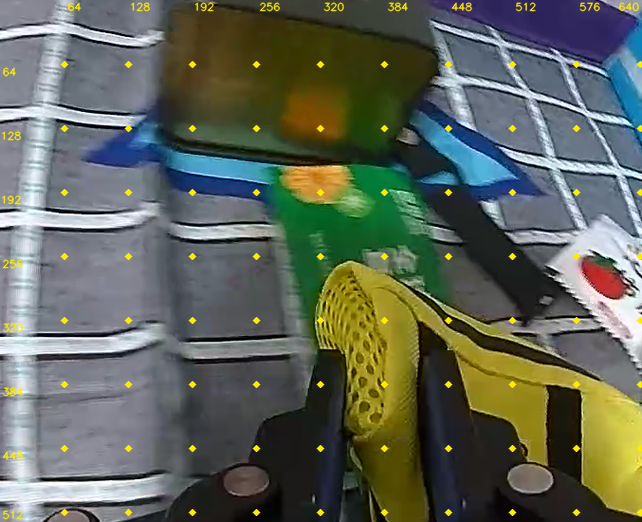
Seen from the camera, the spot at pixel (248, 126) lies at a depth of 7.2 inches.
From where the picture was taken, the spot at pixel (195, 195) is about 7.1 inches away.
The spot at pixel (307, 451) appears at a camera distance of 3.4 inches.
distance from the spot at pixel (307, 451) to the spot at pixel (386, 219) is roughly 4.5 inches
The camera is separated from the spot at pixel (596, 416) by 5.5 inches.
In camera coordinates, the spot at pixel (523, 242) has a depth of 8.3 inches.
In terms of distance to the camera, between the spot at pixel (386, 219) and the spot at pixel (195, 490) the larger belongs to the spot at pixel (386, 219).
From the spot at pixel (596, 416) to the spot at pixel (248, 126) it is 5.4 inches.
